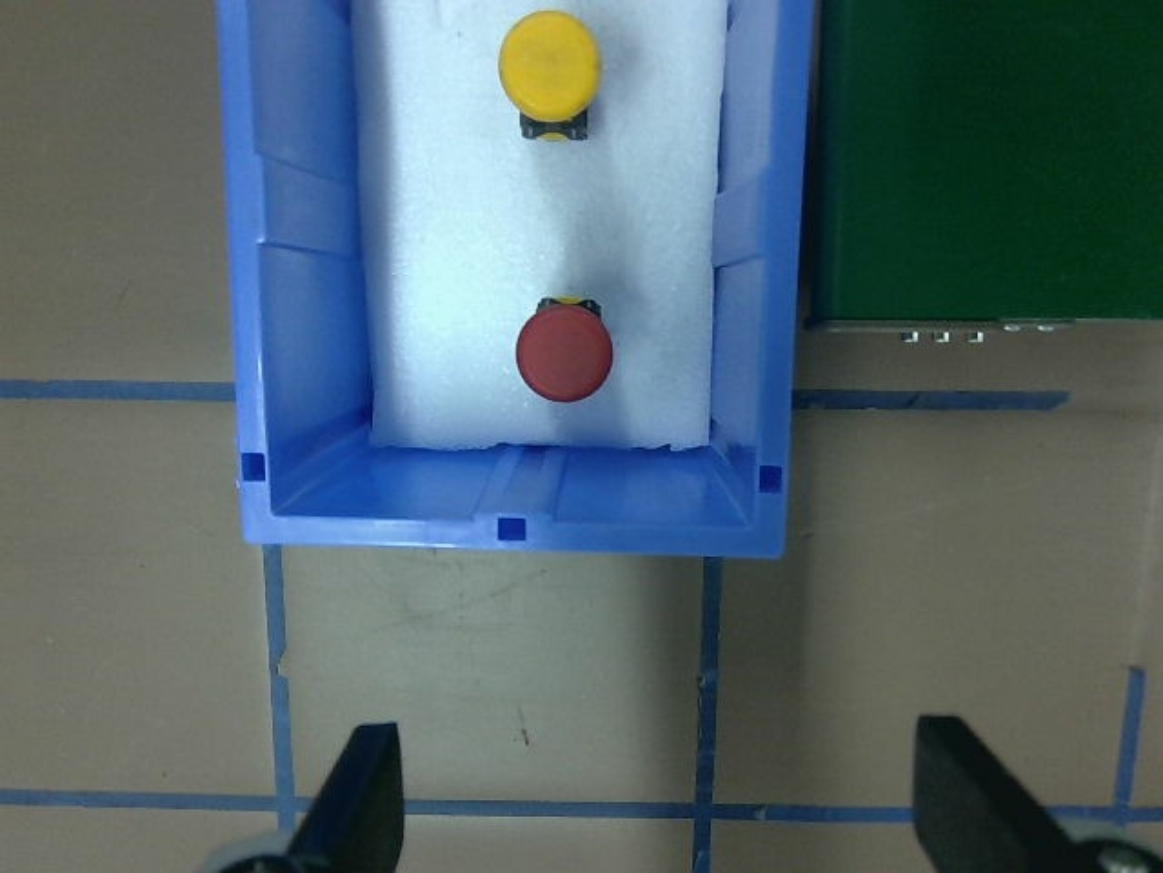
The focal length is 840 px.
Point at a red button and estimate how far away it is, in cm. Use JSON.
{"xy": [564, 344], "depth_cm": 32.7}
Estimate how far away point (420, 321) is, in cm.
40.4
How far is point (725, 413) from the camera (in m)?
0.373
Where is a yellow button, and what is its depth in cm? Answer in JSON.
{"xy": [551, 59], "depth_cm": 31.2}
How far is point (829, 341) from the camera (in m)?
0.437
